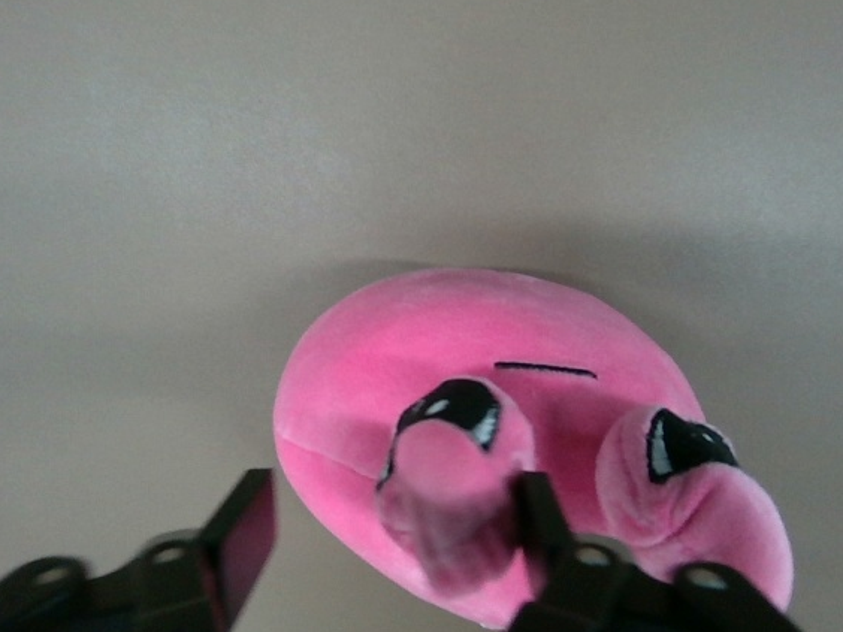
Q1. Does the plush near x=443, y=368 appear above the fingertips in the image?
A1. Yes

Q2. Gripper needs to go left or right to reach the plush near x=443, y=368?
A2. Right

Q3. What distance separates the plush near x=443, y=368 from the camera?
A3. 204 mm

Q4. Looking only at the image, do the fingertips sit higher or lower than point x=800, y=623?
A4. Higher

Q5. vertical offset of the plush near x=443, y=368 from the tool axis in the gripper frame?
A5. Up: 34 mm

